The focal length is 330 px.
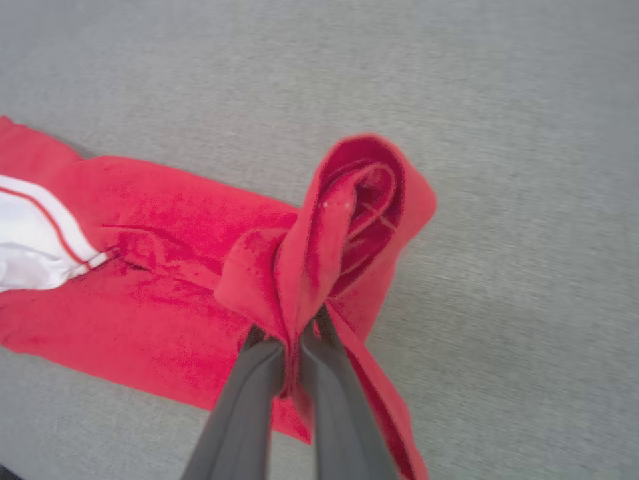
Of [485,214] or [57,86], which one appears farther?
[57,86]

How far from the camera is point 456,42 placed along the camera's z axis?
0.23 metres

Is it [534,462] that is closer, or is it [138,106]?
[534,462]

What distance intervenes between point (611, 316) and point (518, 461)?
87 mm

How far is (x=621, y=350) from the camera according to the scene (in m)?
0.17

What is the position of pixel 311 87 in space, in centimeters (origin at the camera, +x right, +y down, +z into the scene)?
(-0.6, -10.6, 23.0)

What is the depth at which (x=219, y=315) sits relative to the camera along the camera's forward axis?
0.592 ft

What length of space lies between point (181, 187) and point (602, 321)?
24.0 cm

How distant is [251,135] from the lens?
22.2 cm

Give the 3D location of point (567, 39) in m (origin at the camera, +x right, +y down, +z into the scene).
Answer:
(0.168, -0.136, 0.231)

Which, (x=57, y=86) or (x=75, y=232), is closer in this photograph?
(x=75, y=232)

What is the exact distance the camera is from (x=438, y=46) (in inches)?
9.20

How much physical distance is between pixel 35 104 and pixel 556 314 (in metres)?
0.41

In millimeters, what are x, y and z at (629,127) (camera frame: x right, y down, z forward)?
(185, -68, 206)

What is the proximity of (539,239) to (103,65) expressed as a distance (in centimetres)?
34.8

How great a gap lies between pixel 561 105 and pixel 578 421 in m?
0.18

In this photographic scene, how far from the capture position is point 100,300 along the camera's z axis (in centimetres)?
18.6

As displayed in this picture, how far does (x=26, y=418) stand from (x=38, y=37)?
1.141 ft

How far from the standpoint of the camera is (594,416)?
0.544 ft

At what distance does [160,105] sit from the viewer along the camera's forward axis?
23.9 cm

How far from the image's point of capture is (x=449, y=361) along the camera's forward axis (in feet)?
0.58
